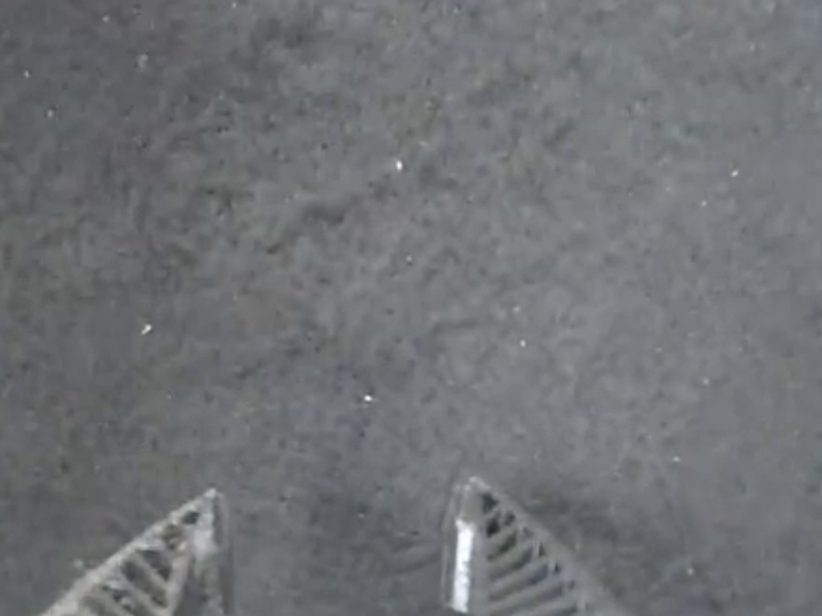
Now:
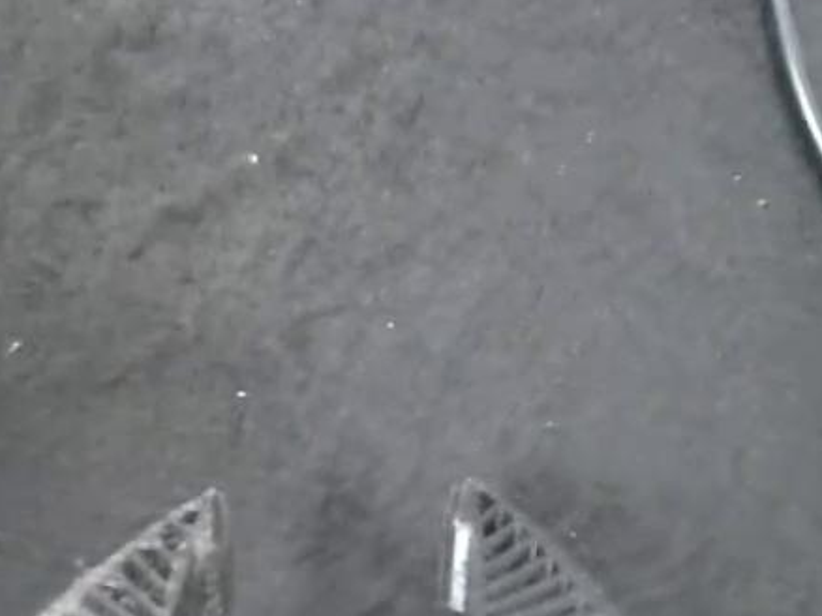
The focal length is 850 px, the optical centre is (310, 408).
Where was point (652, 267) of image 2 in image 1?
[786, 306]
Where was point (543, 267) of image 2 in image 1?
[678, 296]
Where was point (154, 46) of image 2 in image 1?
[308, 42]
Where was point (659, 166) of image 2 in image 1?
[802, 206]
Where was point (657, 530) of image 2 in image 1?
[770, 568]
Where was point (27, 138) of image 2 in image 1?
[174, 123]
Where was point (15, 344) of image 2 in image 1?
[146, 327]
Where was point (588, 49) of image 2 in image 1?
[740, 84]
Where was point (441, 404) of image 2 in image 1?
[565, 424]
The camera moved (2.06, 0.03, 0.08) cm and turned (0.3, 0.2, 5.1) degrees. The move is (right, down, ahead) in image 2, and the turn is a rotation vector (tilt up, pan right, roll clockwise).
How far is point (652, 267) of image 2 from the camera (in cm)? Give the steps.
In image 1: (786, 306)
Lens distortion: small
With the camera's turn undone = (786, 306) rotated by (-0.3, -0.2, -5.1) degrees = (771, 269)
Disparity in x = 771 - 652 = 119 px
Pixels from centre = 771 - 310 = 461 px
Depth = (focal length * move right - pixels from centre * move ahead) / disparity = (850 * 2.06 - 461 * 0.08) / 119 = (1751 - 36.88) / 119 = 1714.12 / 119 = 14.4 cm
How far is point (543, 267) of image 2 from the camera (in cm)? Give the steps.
In image 1: (678, 296)
Lens distortion: small
With the camera's turn undone = (678, 296) rotated by (-0.3, -0.2, -5.1) degrees = (663, 269)
Disparity in x = 663 - 543 = 120 px
Pixels from centre = 663 - 310 = 353 px
Depth = (focal length * move right - pixels from centre * move ahead) / disparity = (850 * 2.06 - 353 * 0.08) / 120 = (1751 - 28.24) / 120 = 1722.76 / 120 = 14.4 cm
